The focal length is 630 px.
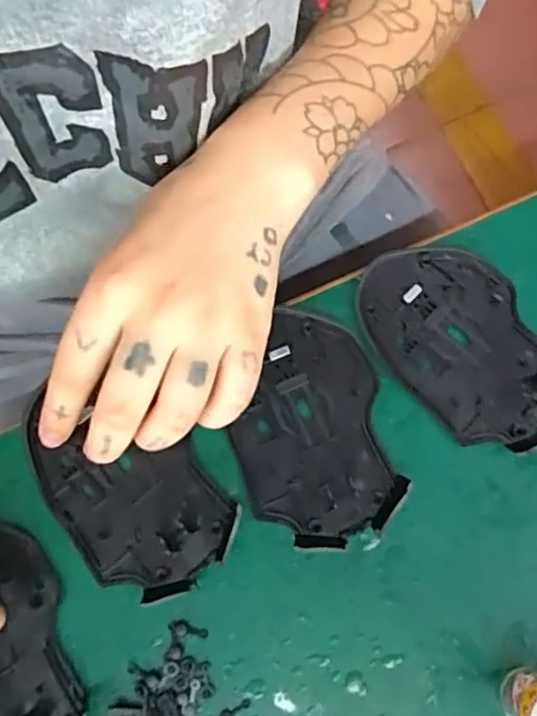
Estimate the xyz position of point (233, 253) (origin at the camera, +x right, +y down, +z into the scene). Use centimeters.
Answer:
(-1.5, -4.5, 27.2)

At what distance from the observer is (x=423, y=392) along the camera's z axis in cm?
29.3

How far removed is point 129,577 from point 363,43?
278mm

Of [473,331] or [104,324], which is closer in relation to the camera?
[104,324]

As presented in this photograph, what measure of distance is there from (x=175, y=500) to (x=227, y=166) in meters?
0.15

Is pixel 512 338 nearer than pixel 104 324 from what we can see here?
No

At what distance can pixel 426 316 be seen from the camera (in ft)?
0.99

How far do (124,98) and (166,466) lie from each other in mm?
159

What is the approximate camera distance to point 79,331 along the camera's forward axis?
10.29 inches

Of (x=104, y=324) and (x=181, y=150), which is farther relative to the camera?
(x=181, y=150)

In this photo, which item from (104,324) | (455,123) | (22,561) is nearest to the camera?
(104,324)

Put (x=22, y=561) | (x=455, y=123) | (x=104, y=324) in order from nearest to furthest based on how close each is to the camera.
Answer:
(x=104, y=324), (x=22, y=561), (x=455, y=123)

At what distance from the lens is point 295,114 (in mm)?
292

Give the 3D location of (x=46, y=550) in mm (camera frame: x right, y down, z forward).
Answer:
(-99, 87, 287)

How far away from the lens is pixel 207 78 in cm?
26.3

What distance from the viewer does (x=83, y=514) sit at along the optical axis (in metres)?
0.29

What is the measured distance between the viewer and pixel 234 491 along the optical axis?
11.36 inches

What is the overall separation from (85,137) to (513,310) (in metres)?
0.21

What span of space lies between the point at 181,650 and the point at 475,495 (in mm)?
147

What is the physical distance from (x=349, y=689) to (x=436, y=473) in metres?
0.10

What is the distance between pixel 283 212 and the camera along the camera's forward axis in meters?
0.29

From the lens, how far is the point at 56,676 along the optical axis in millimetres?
273

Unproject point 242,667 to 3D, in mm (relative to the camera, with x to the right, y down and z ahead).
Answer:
(-11, 134, 270)
